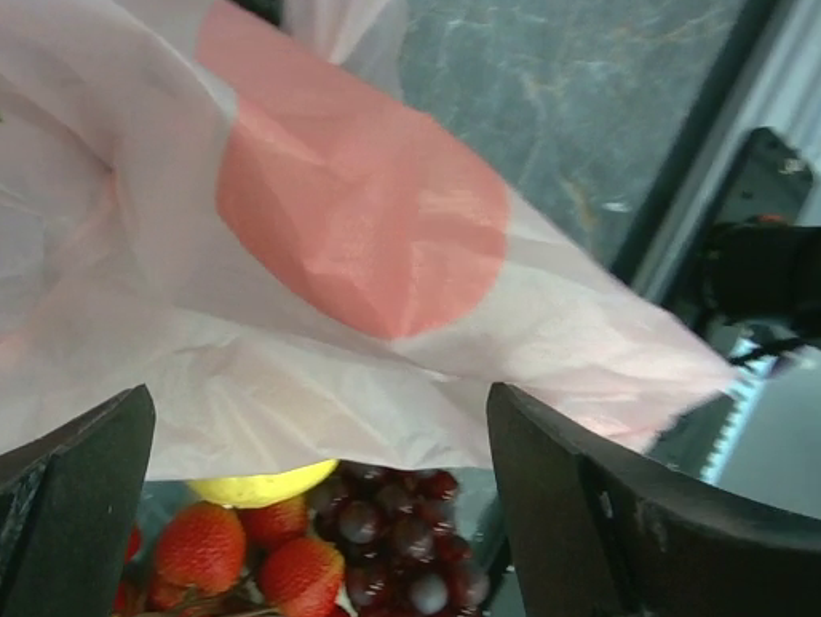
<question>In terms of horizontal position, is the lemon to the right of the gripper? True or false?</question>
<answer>False.</answer>
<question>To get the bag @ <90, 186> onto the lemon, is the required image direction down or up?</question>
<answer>down</answer>
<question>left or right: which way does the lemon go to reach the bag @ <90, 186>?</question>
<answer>left</answer>
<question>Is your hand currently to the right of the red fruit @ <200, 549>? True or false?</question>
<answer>True.</answer>
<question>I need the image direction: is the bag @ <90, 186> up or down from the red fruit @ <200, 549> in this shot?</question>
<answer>up</answer>
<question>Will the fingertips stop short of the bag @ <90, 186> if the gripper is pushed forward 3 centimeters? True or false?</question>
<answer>True.</answer>
